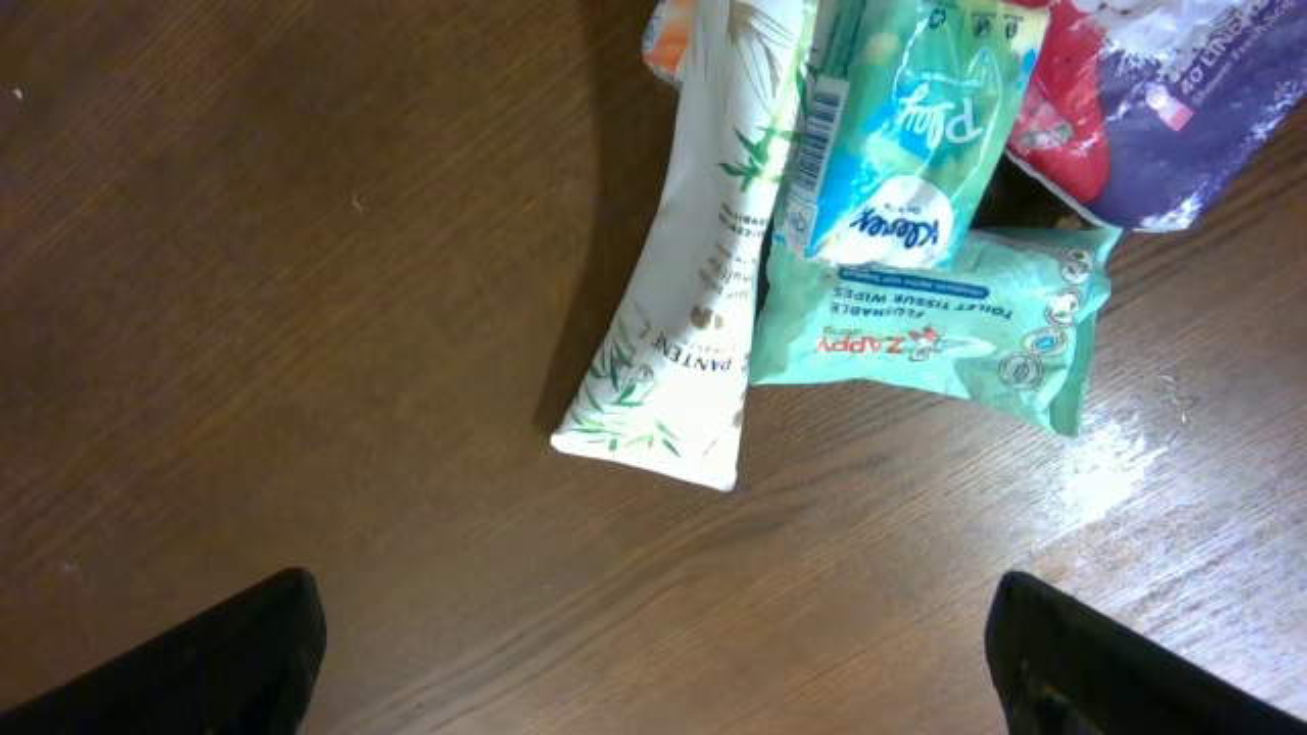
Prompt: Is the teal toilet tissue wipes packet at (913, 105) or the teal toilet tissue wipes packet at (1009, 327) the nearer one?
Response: the teal toilet tissue wipes packet at (913, 105)

